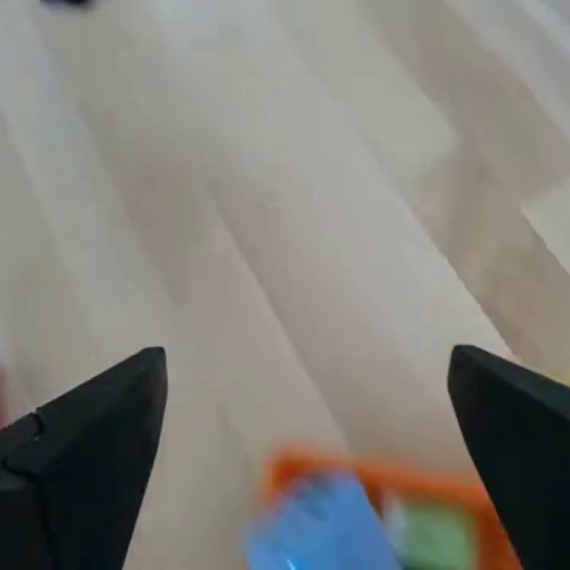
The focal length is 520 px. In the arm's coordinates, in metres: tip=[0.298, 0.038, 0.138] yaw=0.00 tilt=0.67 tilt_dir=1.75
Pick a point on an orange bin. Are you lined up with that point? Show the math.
Orange bin: at (296, 464)
Spot straight below the gripper: (329, 410)
Offset right in the image: about -0.012 m
Offset up in the image: about -0.023 m
Image right, in the arm's axes = (cos(yaw), sin(yaw)) = (cos(0.00), sin(0.00)) = (1.000, 0.000)
Image up, in the arm's axes = (-sin(yaw), cos(yaw)) = (0.000, 1.000)
Move = offset right * image right + offset up * image up = -0.012 * (1.000, 0.000) + (-0.023) * (0.000, 1.000) = (-0.012, -0.023) m
New position = tip + move = (0.298, 0.038) + (-0.012, -0.023) = (0.286, 0.015) m
Distance to move = sqrt((-0.012)^2 + (-0.023)^2) = 0.026 m
Lined up (within 0.02 m)? 0.026 >= 0.02, so no
